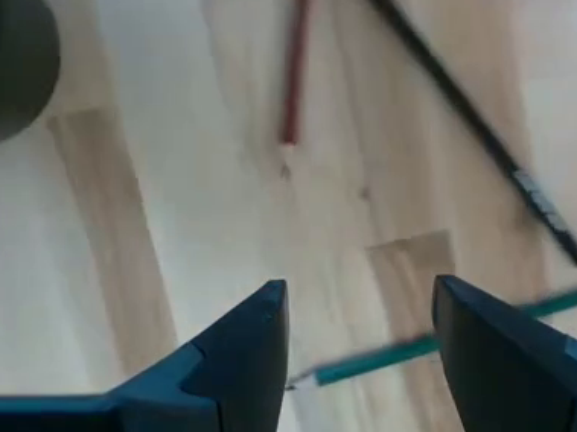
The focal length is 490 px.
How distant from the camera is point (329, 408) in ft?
0.809

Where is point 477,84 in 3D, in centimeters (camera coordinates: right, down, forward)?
(9.1, -6.3, 23.1)

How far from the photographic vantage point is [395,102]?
232mm

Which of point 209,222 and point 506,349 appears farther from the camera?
point 209,222

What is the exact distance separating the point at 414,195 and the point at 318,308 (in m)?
0.072

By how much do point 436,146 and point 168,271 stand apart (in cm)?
14.2

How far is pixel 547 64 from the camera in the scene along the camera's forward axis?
231mm

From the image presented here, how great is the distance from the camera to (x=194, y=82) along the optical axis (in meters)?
0.230

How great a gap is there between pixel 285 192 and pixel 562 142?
0.138 metres

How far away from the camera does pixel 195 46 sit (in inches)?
8.97

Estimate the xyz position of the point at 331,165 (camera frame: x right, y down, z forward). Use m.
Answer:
(0.021, -0.024, 0.234)

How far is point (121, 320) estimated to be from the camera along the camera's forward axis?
241 millimetres

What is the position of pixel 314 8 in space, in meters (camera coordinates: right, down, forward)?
(0.012, -0.096, 0.227)

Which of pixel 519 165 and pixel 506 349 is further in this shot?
pixel 519 165

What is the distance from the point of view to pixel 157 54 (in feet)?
0.748

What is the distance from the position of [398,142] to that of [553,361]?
0.178 metres

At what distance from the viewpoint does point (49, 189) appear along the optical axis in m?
0.234

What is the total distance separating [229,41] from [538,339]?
19.6 cm

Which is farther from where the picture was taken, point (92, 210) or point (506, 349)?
point (92, 210)

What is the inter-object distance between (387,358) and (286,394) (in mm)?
53

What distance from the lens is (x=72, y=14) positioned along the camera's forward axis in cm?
22.6
